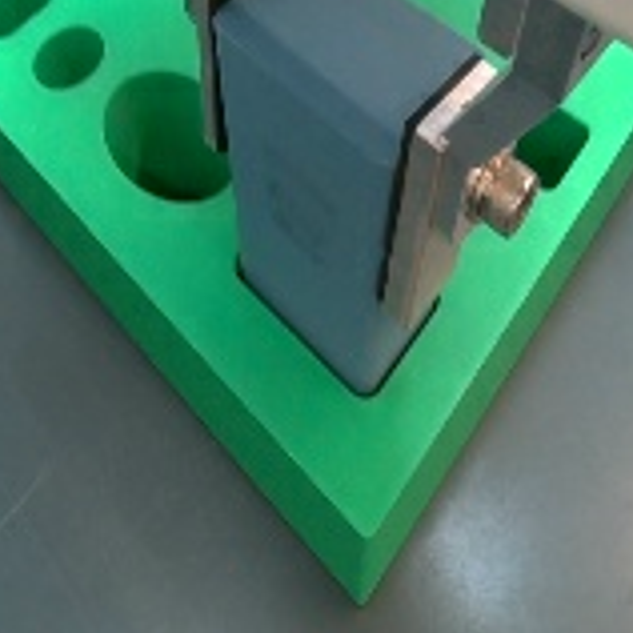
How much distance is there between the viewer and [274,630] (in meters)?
0.188

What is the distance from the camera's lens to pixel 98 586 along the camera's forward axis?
0.194 m

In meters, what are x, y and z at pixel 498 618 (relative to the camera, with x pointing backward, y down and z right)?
(-0.188, 0.067, 0.054)

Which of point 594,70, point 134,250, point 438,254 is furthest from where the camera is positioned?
point 594,70

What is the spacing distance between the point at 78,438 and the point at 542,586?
0.156 m

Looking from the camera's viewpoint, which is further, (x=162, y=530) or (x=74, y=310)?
(x=74, y=310)

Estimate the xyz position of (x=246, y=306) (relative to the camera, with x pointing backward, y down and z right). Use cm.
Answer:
(-17.8, -0.2, -2.0)

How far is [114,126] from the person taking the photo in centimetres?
22.2

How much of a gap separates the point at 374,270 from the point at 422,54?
0.109 feet

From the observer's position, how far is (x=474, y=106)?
0.337 ft

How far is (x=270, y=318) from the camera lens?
0.579ft

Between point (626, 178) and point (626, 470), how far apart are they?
3.50 inches

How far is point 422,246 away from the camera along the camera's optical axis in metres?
0.119

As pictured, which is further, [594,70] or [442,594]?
[594,70]

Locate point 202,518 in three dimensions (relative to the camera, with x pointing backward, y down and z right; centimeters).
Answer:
(-20.3, 4.9, -3.7)

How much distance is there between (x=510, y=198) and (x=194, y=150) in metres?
0.160

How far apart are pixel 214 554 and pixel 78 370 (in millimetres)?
75

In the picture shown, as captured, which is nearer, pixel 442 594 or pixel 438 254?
pixel 438 254

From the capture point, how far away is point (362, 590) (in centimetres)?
17.8

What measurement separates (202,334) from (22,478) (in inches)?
3.39

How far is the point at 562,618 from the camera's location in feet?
0.617

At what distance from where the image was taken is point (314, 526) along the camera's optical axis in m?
0.176

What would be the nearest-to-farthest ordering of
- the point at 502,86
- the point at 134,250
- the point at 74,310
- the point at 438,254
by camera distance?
the point at 502,86 → the point at 438,254 → the point at 134,250 → the point at 74,310
